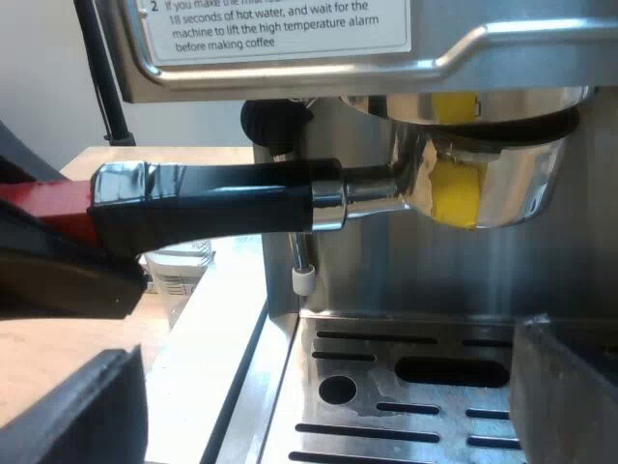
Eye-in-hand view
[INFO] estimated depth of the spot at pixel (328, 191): 8.1 in
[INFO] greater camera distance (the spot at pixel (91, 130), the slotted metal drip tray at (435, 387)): the spot at pixel (91, 130)
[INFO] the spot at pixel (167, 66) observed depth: 6.4 in
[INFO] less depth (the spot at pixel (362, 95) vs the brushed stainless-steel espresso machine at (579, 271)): the spot at pixel (362, 95)
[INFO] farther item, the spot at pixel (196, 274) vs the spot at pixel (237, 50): the spot at pixel (196, 274)
